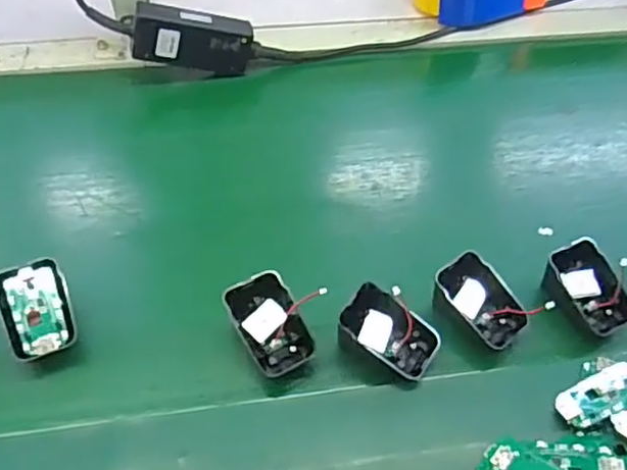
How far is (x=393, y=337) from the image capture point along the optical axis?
18.19 inches

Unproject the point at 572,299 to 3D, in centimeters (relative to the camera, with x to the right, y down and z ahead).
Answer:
(19.1, 4.7, 47.2)

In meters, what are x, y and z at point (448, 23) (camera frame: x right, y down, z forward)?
(0.161, -0.251, 0.757)

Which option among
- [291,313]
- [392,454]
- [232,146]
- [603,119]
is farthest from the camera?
[232,146]

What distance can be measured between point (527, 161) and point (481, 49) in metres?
0.22

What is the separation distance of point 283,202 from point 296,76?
14.2cm

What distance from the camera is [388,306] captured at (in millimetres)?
459

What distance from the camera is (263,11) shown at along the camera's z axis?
76.6 centimetres

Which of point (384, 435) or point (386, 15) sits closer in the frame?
point (384, 435)

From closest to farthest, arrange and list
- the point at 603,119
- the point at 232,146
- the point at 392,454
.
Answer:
the point at 392,454
the point at 603,119
the point at 232,146

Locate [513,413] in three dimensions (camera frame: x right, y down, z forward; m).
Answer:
(0.135, 0.121, 0.437)

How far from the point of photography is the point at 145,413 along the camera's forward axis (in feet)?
1.45

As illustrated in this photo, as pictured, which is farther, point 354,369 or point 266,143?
point 266,143

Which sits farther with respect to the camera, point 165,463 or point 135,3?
point 135,3

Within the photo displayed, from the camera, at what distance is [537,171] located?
606 mm

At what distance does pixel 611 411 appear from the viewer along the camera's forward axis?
41.9 cm

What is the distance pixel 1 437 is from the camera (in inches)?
16.98

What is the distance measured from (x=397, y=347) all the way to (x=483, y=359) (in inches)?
2.86

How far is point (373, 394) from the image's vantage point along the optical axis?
453 mm

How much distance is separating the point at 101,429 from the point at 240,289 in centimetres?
12.6

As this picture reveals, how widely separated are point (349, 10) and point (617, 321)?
0.48 meters

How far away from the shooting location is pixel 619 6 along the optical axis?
78.5 cm

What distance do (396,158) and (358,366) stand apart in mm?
219
